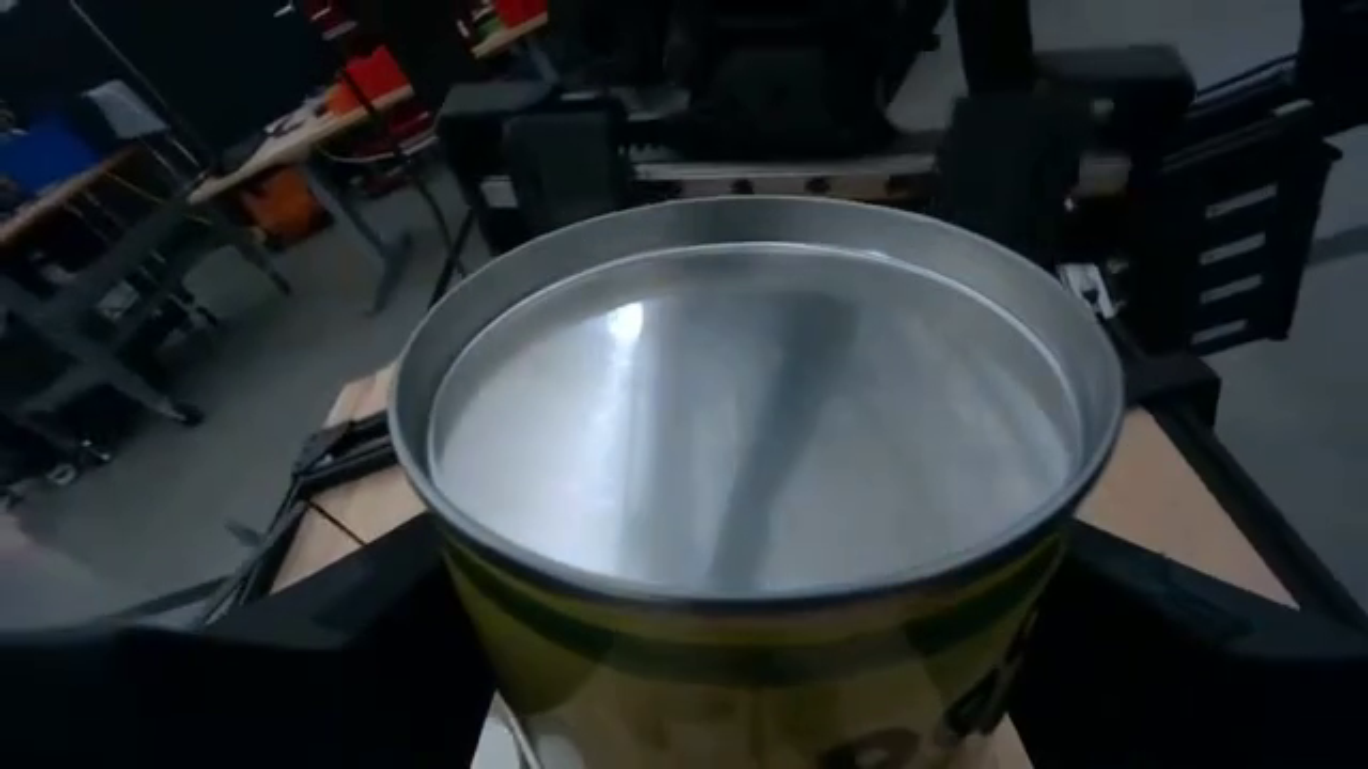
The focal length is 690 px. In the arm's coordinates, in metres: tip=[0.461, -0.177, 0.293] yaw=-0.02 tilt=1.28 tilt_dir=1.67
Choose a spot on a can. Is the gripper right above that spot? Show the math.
Can: at (751, 406)
Where the gripper would land: (752, 511)
Offset right in the image ≈ 0.009 m
Offset up in the image ≈ -0.013 m (as if seen from straight overhead; perspective puts the point's pixel above the landing spot)
Image right, in the arm's axes = (cos(yaw), sin(yaw)) = (cos(-0.02), sin(-0.02)) = (1.000, -0.020)
Image up, in the arm's axes = (-sin(yaw), cos(yaw)) = (0.020, 1.000)
Move = offset right × image right + offset up × image up = 0.009 × (1.000, -0.020) + (-0.013) × (0.020, 1.000) = (0.009, -0.013) m
New position = tip + move = (0.461, -0.177) + (0.009, -0.013) = (0.470, -0.190) m
Distance to move = √(0.009² + (-0.013)²) = 0.016 m
Lined up (within 0.02 m)? 0.016 < 0.02, so yes
